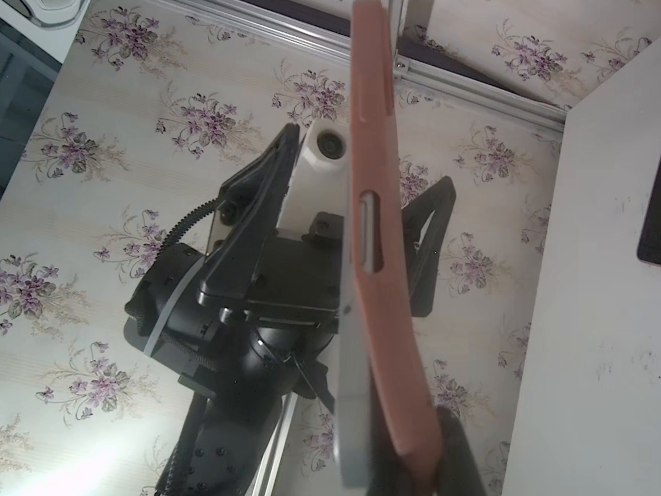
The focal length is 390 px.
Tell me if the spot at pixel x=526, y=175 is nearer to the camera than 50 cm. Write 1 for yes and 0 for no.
0
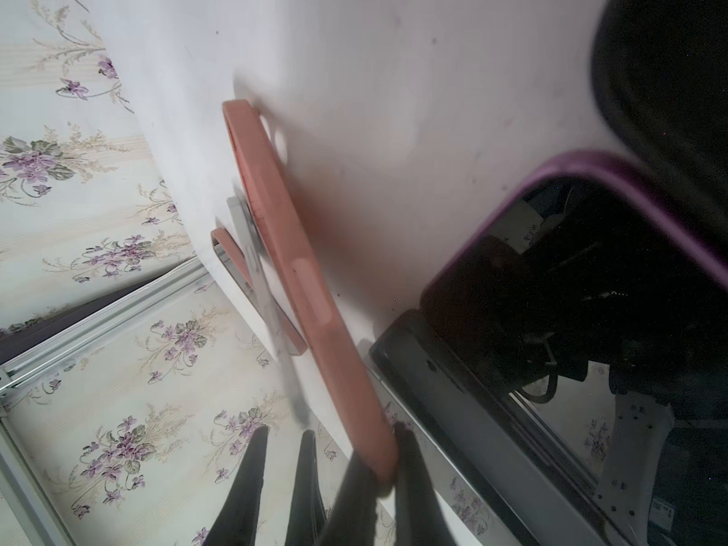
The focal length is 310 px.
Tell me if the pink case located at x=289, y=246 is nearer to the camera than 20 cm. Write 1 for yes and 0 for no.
1
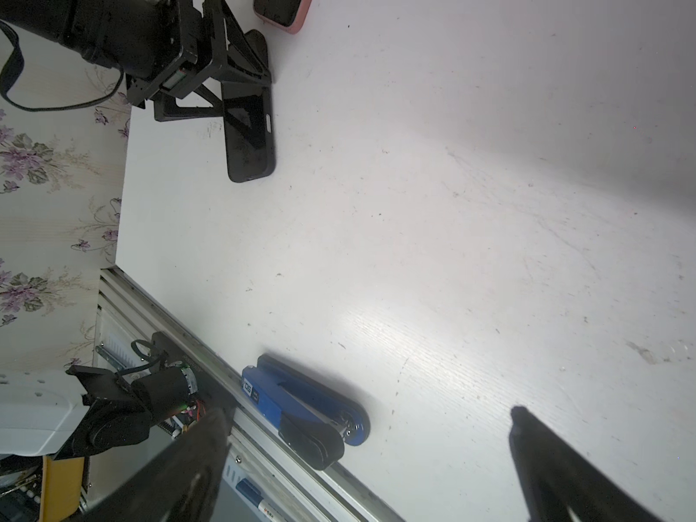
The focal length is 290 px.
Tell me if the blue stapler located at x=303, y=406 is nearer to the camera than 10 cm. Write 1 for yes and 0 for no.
0
